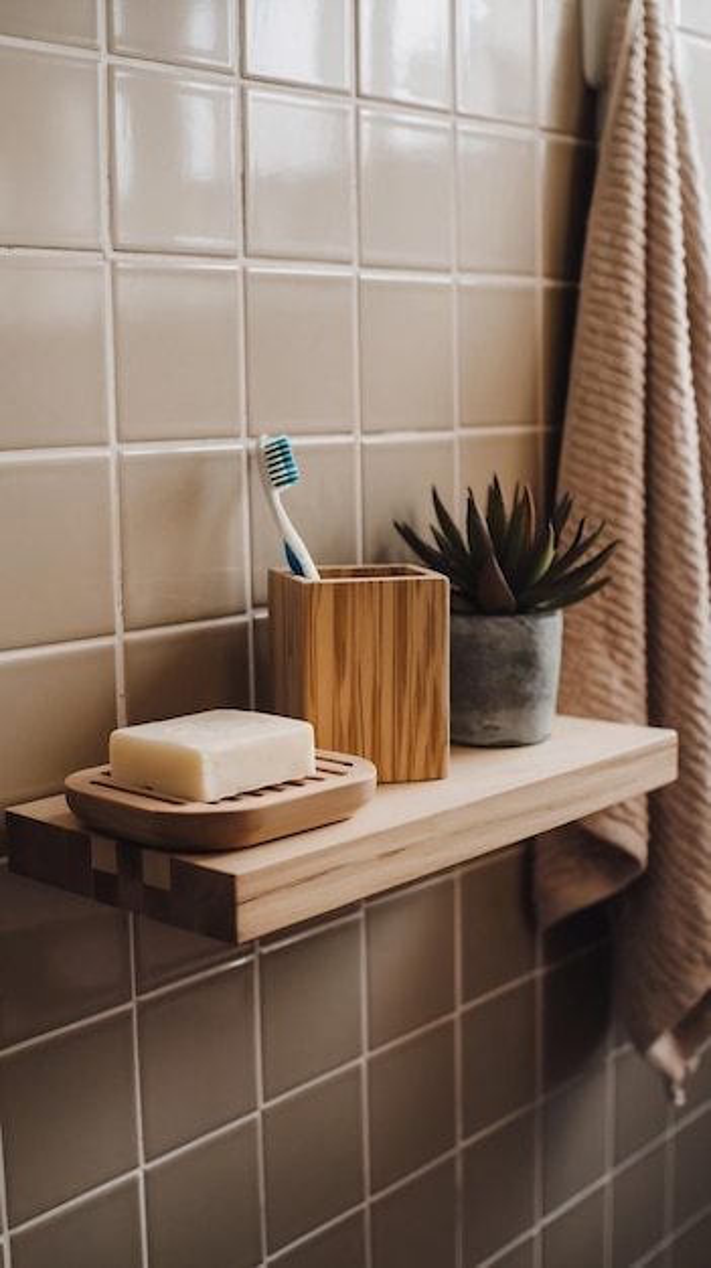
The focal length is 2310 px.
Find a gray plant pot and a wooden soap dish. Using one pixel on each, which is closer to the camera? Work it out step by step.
Gray plant pot: pixel (503, 677), depth ≈ 114.9 cm
Wooden soap dish: pixel (223, 815), depth ≈ 95.5 cm
Comparison: 95.5 < 114.9
Answer: wooden soap dish
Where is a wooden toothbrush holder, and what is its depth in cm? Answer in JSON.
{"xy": [367, 663], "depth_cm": 107.1}
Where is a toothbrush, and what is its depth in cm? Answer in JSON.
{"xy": [274, 485], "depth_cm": 110.5}
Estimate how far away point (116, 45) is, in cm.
104.8
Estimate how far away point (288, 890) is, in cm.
96.3
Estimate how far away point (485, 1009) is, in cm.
130.6
